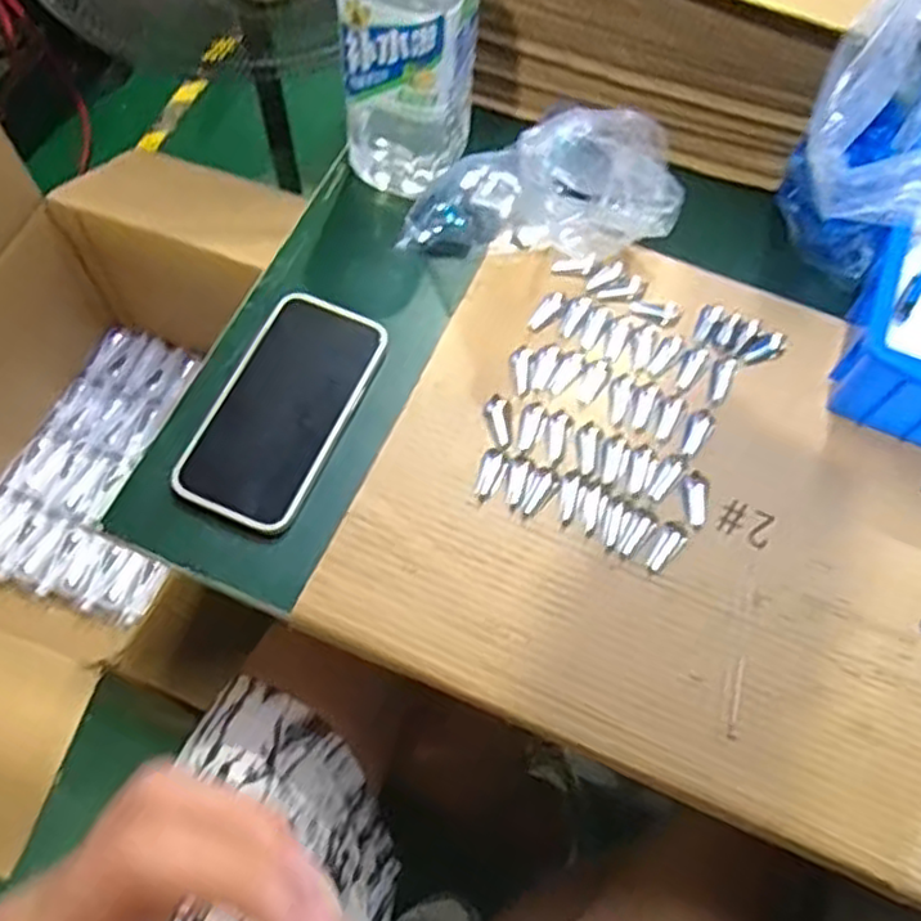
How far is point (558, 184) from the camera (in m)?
0.542
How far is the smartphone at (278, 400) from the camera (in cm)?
55.1
